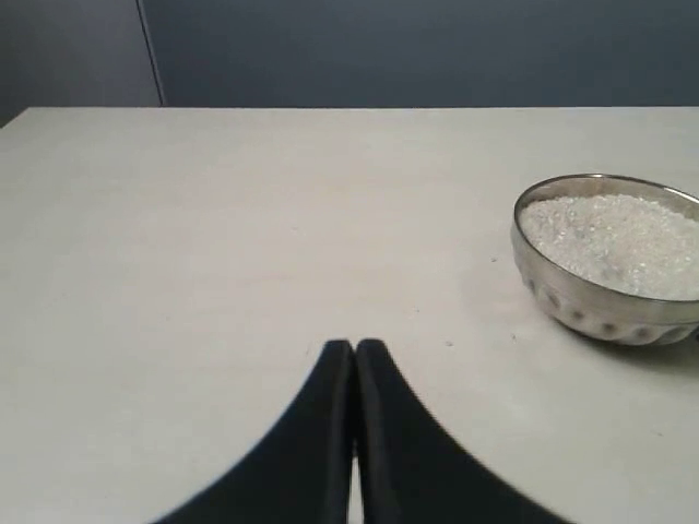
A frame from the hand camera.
(1) Can you measure the surface at (678, 170) to the surface at (320, 121)? Use millimetres. A rough figure will do. Format: JSON
Solution: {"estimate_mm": 379}
(2) ok so the surface at (320, 121) and the surface at (239, 498), which one is further away from the camera in this shot
Format: JSON
Solution: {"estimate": "surface at (320, 121)"}
(3) Looking at this photo, what's the depth of the surface at (561, 253)? Use millimetres. A rough figure will do. Format: JSON
Solution: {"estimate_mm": 326}
(4) Can you tell me which is farther away, the surface at (678, 170) or the surface at (679, 209)? Format: JSON
Solution: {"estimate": "surface at (678, 170)"}
(5) The surface at (561, 253) and the surface at (253, 423): distance? Use millimetres. A rough figure will do. Format: JSON
Solution: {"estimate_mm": 206}
(6) please estimate depth for the surface at (253, 423)
Use millimetres. A rough figure will do. Format: JSON
Solution: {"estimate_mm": 302}
(7) Estimate depth: the surface at (105, 439). Use millimetres. A rough figure will do. Format: JSON
Solution: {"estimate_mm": 295}
